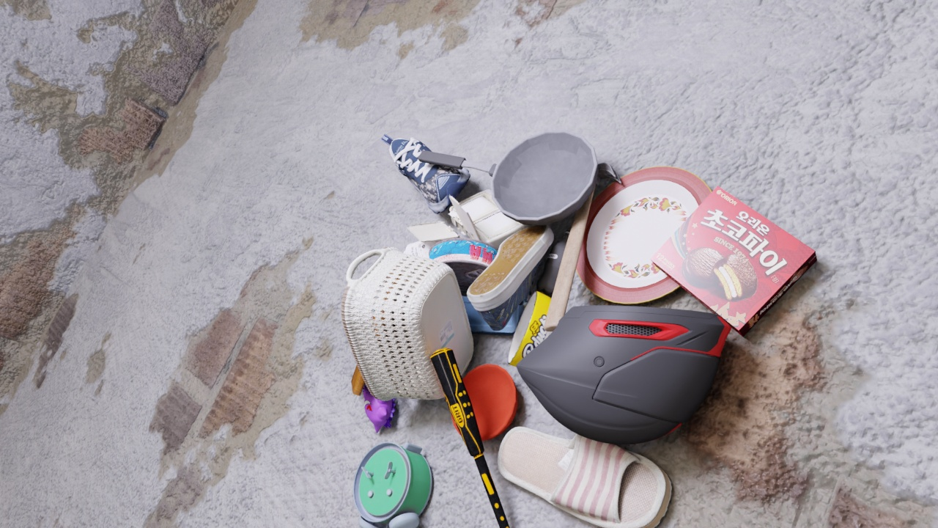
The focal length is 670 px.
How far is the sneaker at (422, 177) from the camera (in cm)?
129.9
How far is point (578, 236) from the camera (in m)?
1.004
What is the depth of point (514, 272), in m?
1.017
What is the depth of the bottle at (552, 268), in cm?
108.1
